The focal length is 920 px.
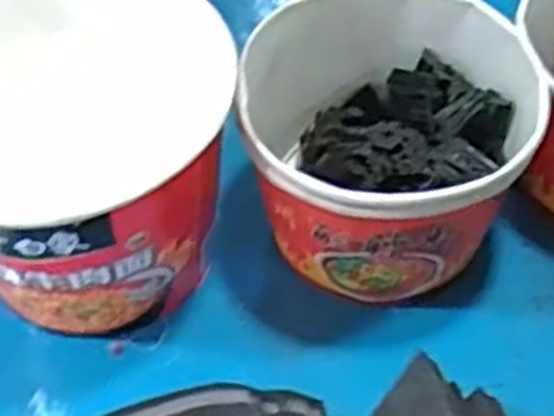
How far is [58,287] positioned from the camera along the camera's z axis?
0.353 metres

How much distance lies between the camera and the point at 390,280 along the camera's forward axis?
380 mm

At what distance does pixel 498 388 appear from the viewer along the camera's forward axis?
0.375 meters

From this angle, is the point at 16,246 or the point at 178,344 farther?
the point at 178,344

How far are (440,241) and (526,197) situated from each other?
8.9 cm

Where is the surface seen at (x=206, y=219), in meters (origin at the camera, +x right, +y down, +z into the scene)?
(-0.028, 0.005, 0.374)

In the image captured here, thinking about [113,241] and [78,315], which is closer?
[113,241]

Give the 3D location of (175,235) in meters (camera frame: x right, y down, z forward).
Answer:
(-0.039, 0.011, 0.358)

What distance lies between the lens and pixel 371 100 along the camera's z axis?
17.00 inches

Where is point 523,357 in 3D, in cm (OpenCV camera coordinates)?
(10.5, 6.3, 38.5)

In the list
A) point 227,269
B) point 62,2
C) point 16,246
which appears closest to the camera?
point 16,246

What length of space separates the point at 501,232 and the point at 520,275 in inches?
0.94

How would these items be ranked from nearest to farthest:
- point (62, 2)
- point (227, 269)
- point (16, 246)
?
point (16, 246), point (62, 2), point (227, 269)

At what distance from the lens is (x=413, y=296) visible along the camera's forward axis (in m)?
0.391

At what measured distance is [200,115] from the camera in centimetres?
33.2

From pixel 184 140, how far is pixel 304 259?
0.092 m

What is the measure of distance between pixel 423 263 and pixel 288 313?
6.6 centimetres

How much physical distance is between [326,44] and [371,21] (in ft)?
0.072

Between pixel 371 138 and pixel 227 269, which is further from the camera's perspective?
pixel 227 269

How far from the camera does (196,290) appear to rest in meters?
0.411

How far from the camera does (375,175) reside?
14.63 inches

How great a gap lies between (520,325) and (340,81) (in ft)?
0.448

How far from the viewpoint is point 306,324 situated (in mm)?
400
